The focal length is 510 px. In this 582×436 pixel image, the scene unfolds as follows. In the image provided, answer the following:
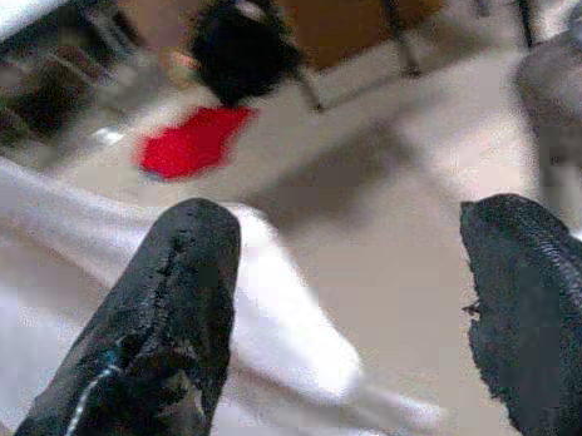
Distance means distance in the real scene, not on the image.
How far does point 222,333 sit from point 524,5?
79.3 cm

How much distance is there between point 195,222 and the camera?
0.085m

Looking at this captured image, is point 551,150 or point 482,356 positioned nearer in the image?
point 482,356

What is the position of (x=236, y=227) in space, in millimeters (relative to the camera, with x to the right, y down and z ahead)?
(-11, 2, 100)

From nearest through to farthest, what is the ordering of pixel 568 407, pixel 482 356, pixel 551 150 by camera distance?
pixel 568 407, pixel 482 356, pixel 551 150

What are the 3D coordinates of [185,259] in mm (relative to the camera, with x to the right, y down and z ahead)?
(-15, 6, 75)

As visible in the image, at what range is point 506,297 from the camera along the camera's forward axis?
80 mm

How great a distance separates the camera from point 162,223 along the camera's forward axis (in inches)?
3.33

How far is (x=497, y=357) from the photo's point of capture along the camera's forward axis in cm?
8.5

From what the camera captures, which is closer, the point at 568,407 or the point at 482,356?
the point at 568,407

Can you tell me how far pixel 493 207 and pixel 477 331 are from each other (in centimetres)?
2.4

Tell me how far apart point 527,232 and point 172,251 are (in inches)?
2.12

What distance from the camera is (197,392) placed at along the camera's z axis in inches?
2.69

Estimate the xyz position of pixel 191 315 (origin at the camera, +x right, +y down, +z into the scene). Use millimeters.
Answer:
(-14, 13, 71)

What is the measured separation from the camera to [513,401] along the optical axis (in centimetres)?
7.9

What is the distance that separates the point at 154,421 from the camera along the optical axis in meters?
0.065

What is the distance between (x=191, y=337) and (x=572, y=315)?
49 millimetres

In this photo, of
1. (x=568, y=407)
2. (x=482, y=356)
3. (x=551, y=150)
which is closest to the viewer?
(x=568, y=407)

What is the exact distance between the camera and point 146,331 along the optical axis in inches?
2.52

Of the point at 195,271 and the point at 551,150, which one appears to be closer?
the point at 195,271

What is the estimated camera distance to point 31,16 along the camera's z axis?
0.563m

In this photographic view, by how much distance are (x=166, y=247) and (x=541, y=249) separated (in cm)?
5.5
